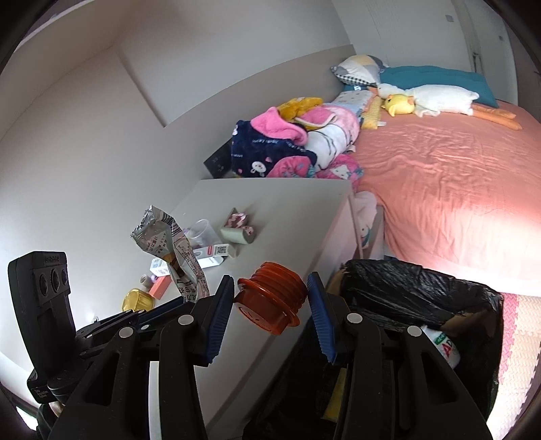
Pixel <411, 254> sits 71.0 centimeters from the camera.
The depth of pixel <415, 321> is 32.8 centimeters.
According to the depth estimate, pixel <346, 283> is 35.7 centimeters from the camera.
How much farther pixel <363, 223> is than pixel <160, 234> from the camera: 36.8 centimeters.
